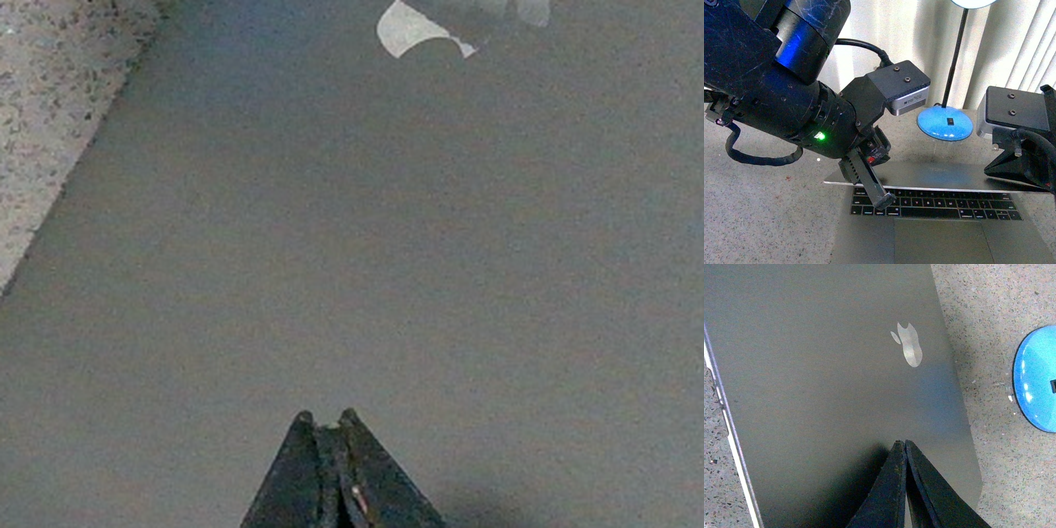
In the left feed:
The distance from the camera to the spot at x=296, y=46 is 22.3 centimeters.
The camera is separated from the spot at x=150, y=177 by 21.9 centimeters.
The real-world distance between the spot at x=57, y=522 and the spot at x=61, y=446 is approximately 1.9 centimeters.
